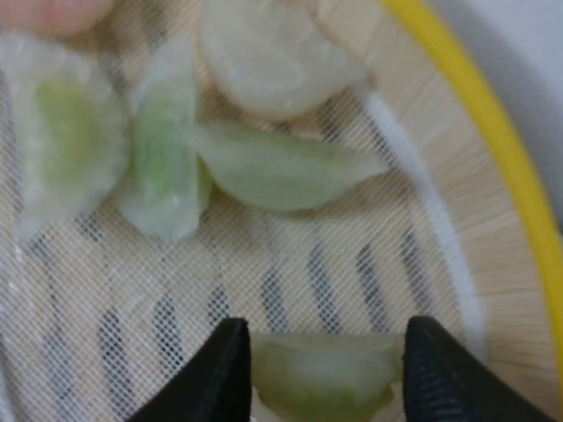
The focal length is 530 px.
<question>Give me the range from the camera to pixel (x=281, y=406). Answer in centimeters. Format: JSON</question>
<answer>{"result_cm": 10.7}</answer>
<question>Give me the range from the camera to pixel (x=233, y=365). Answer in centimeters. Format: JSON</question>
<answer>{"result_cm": 9.6}</answer>
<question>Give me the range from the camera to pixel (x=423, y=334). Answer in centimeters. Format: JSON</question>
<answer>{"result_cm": 10.2}</answer>
